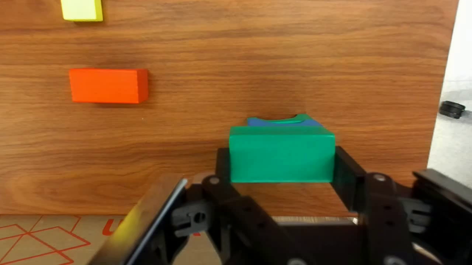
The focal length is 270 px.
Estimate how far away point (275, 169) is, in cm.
16.3
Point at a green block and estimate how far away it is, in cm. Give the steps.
Pixel: (281, 156)
Edges: (281, 126), (281, 182)
Size in the image = 182 - 126 = 56 px
Actual size ≈ 3.4 cm
Depth = focal length · actual size / size in the image = 270 · 3.4 / 56 = 16.4 cm
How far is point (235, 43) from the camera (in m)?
0.26
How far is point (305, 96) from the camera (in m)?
0.27
